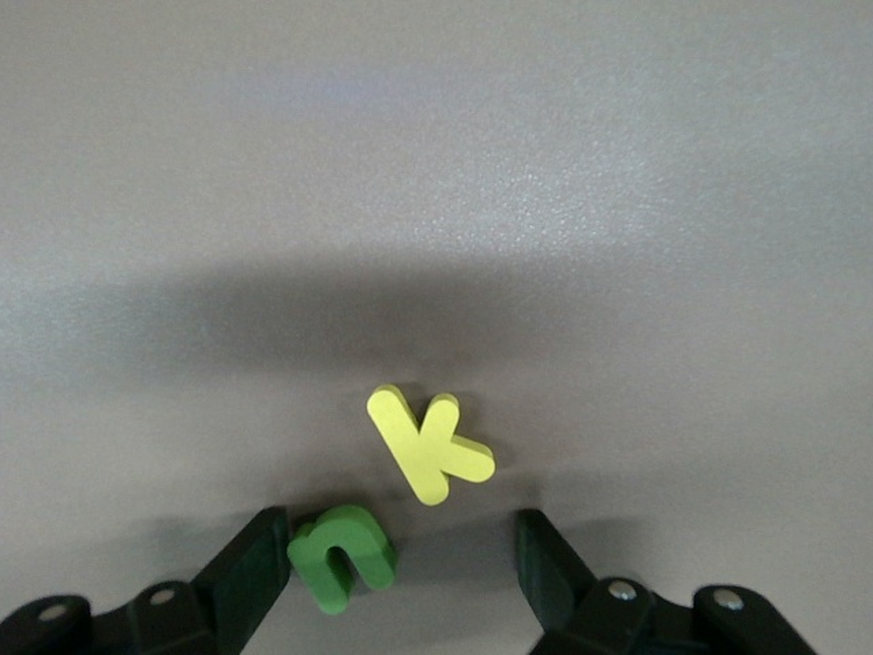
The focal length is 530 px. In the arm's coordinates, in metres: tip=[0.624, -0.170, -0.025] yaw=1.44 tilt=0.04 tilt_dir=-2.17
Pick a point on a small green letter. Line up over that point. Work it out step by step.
Small green letter: at (347, 528)
Spot straight below the gripper: (404, 521)
Gap right in the picture ~ -0.012 m
Gap up in the picture ~ 0.010 m
Picture right, in the arm's axes = (cos(yaw), sin(yaw)) = (cos(1.44), sin(1.44)) = (0.130, 0.991)
Picture up, in the arm's axes = (-sin(yaw), cos(yaw)) = (-0.991, 0.130)
Move = gap right * picture right + gap up * picture up = -0.012 * (0.130, 0.991) + 0.010 * (-0.991, 0.130) = (-0.011, -0.011) m
Goal = tip + move = (0.624, -0.170) + (-0.011, -0.011) = (0.613, -0.181) m
Length of the move = sqrt((-0.011)**2 + (-0.011)**2) = 0.016 m
Lined up before moving (within 0.02 m)? 0.016 < 0.02, so yes
